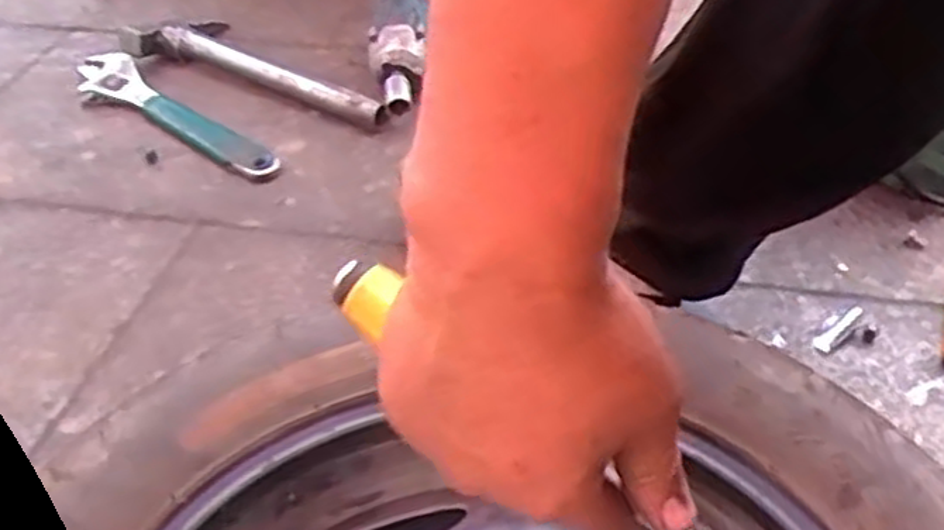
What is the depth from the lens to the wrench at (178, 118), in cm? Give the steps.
Edge pixels: (77, 66), (281, 164)
Actual size across the view ≈ 21.1 cm
Size in the image = sqrt((281 - 77)^2 + (164 - 66)^2) = 226 px
Focal length ≈ 940 px
Distance from the camera = focal length * actual size / size in the image = 940 * 21.1 / 226 = 87.8 cm
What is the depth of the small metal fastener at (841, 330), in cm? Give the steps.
Edge pixels: (817, 351), (863, 309)
Actual size across the view ≈ 4.2 cm
Size in the image = sqrt((863 - 817)^2 + (351 - 309)^2) = 62 px
Distance from the camera = focal length * actual size / size in the image = 940 * 4.2 / 62 = 63.7 cm
